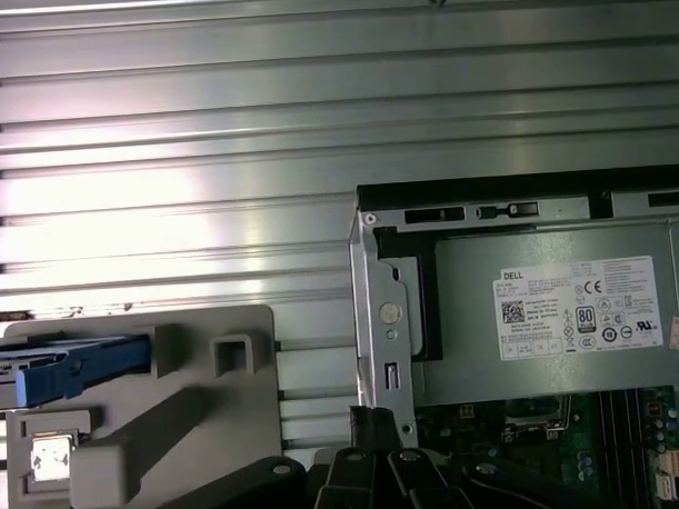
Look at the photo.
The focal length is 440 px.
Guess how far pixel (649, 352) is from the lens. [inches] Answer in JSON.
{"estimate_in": 7.9}
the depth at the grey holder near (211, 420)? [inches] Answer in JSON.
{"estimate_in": 13.7}
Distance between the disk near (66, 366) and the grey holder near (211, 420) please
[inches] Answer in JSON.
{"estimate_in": 6.1}
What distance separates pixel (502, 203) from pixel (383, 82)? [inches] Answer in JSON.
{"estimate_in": 8.6}
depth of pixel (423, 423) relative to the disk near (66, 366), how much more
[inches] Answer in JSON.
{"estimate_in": 4.5}
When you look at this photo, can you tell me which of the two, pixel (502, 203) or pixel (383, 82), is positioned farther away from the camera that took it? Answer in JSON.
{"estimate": "pixel (383, 82)"}
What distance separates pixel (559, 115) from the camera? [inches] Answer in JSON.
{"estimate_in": 14.6}
